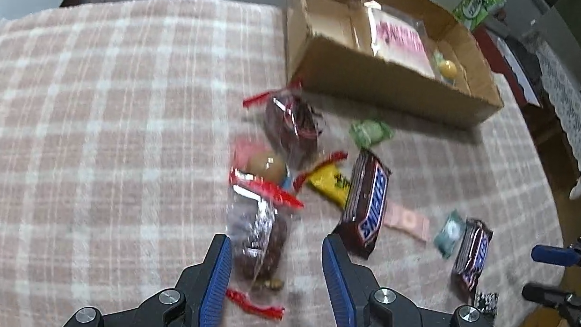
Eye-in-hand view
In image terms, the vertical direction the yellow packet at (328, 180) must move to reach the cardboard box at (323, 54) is up.
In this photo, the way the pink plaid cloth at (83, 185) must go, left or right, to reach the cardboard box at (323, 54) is right.
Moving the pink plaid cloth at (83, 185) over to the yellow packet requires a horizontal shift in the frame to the right.
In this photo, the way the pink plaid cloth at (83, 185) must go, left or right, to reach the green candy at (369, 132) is right.
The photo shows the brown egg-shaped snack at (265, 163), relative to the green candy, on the left.
